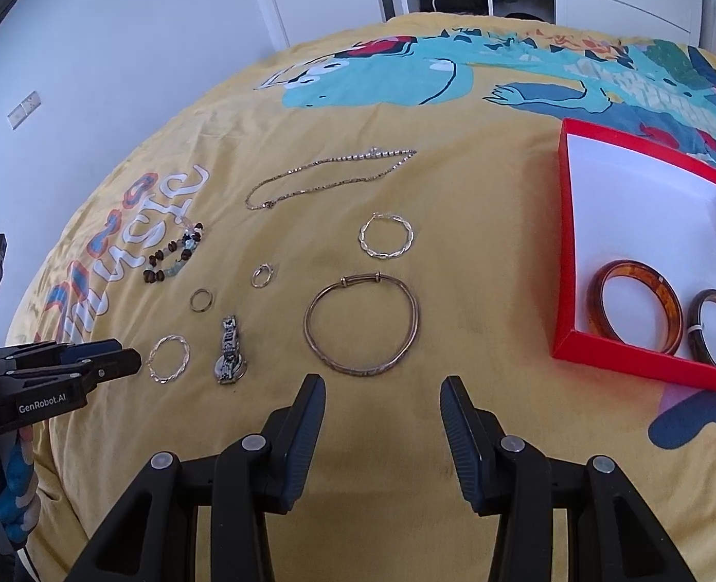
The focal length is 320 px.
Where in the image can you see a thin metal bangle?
(361, 329)

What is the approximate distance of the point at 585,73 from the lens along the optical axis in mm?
345

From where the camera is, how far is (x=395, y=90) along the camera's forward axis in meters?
0.377

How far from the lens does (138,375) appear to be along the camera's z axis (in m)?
0.204

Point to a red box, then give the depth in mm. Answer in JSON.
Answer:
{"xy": [571, 240], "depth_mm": 150}

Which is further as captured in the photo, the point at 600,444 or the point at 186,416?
the point at 186,416

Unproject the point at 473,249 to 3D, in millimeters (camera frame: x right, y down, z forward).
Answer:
(76, -28, 200)

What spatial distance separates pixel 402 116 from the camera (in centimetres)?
32.0

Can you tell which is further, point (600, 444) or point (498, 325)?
point (498, 325)

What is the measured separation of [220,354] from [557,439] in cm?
21.1

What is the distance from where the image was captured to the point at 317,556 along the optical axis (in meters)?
0.117

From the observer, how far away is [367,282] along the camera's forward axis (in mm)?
207

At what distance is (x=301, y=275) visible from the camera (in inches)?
8.86

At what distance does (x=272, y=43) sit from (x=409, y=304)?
2.553 meters

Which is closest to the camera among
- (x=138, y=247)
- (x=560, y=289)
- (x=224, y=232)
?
(x=560, y=289)

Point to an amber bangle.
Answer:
(634, 303)

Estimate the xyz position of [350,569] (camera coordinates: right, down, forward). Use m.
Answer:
(-0.007, 0.135, 0.110)

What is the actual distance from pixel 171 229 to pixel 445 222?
0.292 m

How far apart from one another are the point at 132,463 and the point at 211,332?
122mm

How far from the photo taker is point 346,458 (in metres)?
0.146
